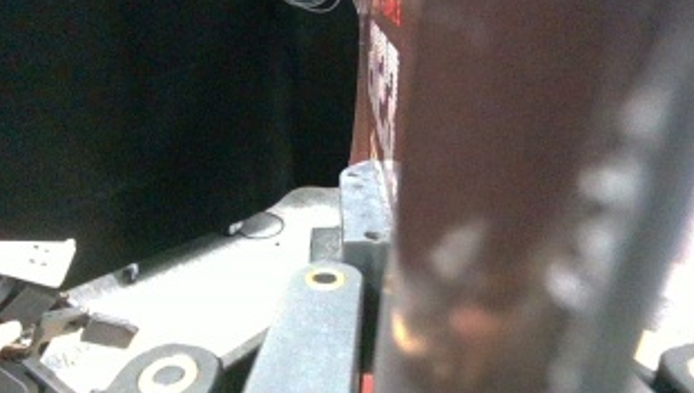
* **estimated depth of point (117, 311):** 1.44 m
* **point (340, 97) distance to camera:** 1.68 m
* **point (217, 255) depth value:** 1.68 m
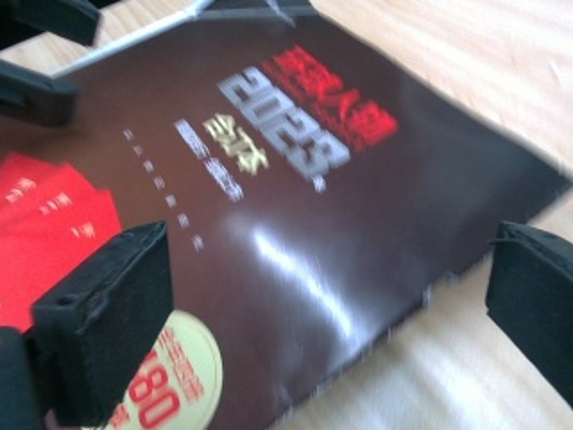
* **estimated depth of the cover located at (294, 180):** 0.16 m
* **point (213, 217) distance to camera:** 0.15 m
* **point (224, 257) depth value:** 0.14 m
